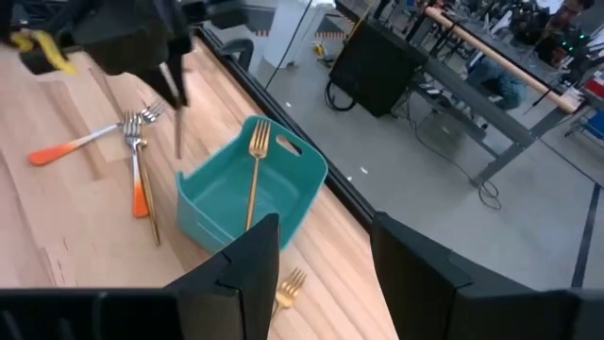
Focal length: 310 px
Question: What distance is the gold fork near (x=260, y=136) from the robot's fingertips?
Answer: ~37.0 cm

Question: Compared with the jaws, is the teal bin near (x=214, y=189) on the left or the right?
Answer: Left

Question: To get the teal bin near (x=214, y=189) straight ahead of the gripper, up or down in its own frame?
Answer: Down

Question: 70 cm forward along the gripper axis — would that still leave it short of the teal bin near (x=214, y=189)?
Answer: No

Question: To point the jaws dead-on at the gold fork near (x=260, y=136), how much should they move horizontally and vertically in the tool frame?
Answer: 7.0 cm to the left; 5.7 cm down

